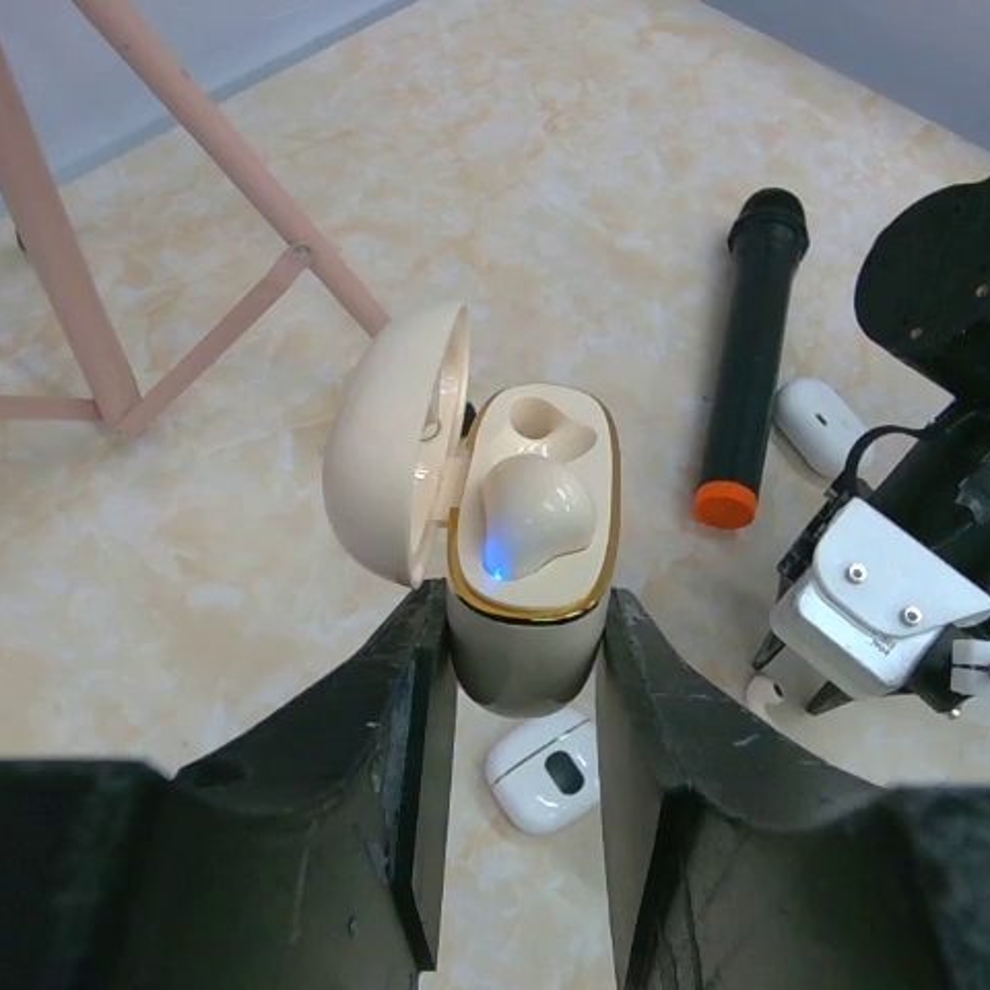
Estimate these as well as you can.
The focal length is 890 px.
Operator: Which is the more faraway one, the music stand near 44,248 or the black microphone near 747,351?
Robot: The black microphone.
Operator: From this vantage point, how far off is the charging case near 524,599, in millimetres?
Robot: 111 mm.
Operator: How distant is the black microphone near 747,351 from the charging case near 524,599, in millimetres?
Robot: 426 mm.
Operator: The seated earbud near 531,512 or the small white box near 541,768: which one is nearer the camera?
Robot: The seated earbud.
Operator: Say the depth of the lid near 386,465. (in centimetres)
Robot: 11.0 cm.
